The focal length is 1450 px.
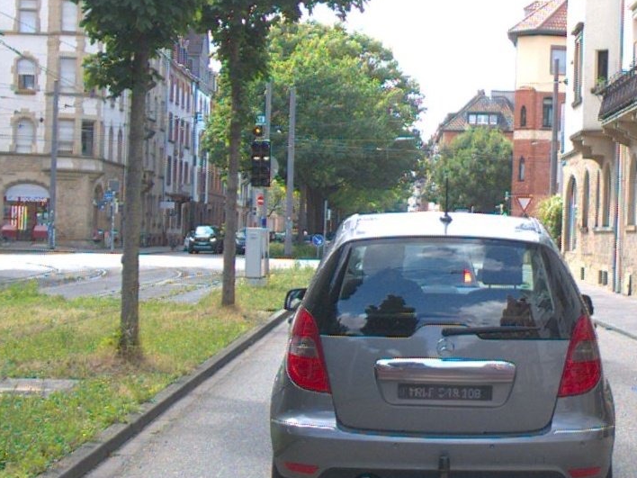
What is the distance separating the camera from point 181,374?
14248mm

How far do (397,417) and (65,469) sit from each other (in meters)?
2.63

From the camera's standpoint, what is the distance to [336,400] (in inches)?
277

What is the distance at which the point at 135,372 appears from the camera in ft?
46.6

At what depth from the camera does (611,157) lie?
43247mm

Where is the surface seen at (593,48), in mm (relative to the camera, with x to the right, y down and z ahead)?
(8260, -5475, 43098)

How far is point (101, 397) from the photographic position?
39.1 ft

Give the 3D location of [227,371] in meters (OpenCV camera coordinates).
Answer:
(-0.98, 1.37, 15.95)

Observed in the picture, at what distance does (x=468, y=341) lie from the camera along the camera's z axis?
6986 millimetres

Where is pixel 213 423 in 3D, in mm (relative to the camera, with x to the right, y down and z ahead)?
(-812, 1383, 11561)

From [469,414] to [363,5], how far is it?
17.0 m

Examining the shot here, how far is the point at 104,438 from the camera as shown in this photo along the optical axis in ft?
33.1

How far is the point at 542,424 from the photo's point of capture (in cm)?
696

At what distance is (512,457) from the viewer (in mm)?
6877
